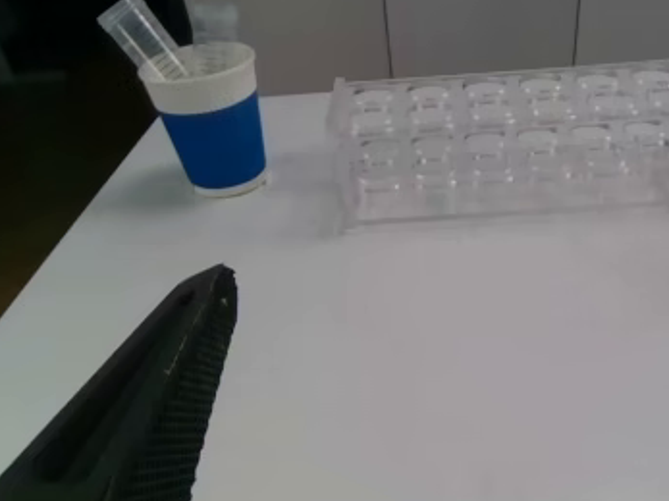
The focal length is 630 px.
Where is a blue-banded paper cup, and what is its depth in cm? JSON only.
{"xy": [205, 105], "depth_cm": 40.8}
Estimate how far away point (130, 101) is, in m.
2.650
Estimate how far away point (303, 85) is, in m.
1.285
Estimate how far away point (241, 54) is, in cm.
43.2
